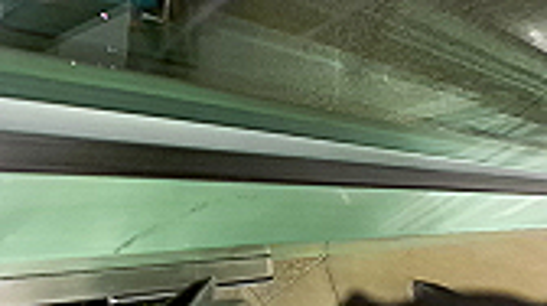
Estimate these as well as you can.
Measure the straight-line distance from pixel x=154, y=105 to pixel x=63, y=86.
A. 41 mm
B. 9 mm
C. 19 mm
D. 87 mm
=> A
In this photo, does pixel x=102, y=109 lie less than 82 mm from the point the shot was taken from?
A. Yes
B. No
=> B
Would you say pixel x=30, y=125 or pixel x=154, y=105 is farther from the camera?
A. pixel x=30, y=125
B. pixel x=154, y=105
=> B
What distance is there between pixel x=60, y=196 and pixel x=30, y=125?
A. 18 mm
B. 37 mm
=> B
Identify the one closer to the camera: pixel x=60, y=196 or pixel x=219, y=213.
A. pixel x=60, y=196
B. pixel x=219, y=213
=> A
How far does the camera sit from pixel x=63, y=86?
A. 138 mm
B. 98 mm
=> A
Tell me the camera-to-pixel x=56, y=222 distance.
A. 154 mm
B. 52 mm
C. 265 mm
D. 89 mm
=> A
